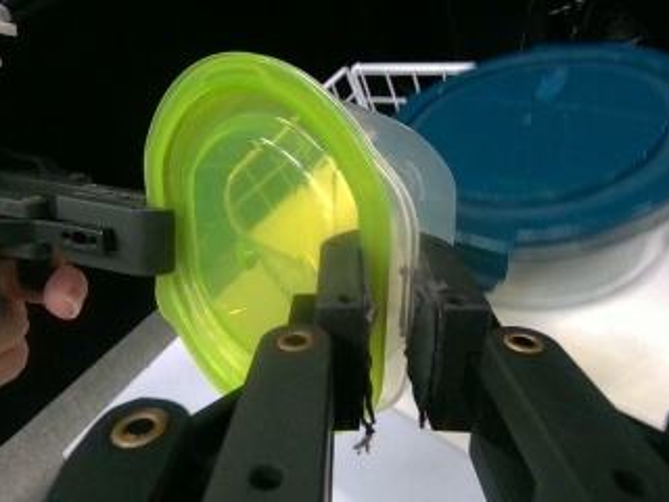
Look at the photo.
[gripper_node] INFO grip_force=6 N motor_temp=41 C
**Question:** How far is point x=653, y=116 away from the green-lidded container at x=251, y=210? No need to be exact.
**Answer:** 17 centimeters

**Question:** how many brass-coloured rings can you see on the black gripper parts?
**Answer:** There are three brass-coloured rings visible.

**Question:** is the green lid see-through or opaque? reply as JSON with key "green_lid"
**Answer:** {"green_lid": "see-through"}

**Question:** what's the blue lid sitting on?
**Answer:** The blue lid is on a whitish translucent container.

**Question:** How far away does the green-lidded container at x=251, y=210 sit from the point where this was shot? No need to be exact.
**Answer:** 13 centimeters

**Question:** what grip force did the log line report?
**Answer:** The log reported a grip force of 6 N.

